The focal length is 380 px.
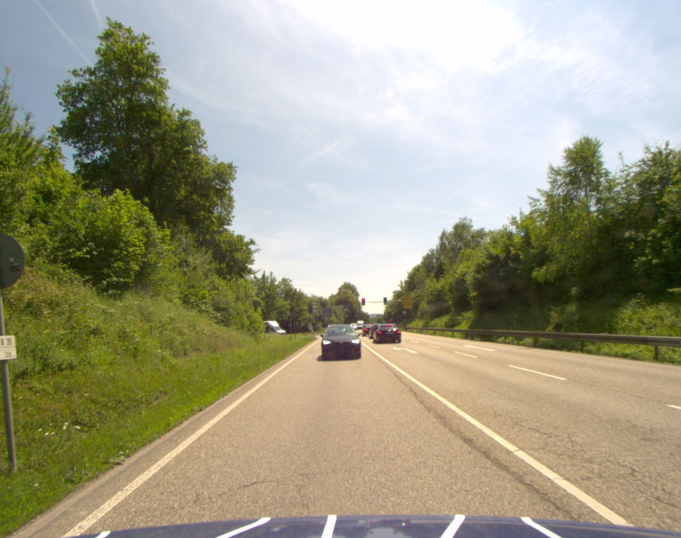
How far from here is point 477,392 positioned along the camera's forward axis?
8.20 metres

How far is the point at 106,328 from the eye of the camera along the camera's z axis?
9.38 meters

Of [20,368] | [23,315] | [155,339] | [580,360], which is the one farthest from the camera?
[580,360]

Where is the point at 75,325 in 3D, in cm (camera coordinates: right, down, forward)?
(-593, 128, 822)

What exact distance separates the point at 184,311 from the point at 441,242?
71358 mm

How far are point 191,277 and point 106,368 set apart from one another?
1299cm

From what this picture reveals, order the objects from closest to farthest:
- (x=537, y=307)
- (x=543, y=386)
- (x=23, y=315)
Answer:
(x=23, y=315) < (x=543, y=386) < (x=537, y=307)

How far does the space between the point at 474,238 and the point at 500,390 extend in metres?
73.2

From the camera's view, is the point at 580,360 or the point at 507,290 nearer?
the point at 580,360

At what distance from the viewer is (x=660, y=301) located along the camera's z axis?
16689 millimetres

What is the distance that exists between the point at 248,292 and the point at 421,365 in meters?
20.5

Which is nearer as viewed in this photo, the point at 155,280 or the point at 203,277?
the point at 155,280

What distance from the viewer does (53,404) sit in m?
5.50

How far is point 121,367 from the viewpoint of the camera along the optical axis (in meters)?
7.96

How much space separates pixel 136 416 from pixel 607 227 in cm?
2347

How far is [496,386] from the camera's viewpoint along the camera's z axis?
8872 millimetres

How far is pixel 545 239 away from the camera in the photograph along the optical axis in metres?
23.0

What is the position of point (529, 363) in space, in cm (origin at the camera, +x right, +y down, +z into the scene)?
(665, 338, 1308)

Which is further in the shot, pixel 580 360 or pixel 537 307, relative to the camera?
pixel 537 307

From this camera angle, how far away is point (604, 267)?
21.2 meters

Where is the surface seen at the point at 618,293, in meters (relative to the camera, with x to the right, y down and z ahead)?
(14.38, 1.36, 19.88)

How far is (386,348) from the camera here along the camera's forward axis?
73.5 feet

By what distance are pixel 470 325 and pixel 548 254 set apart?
38.9 feet
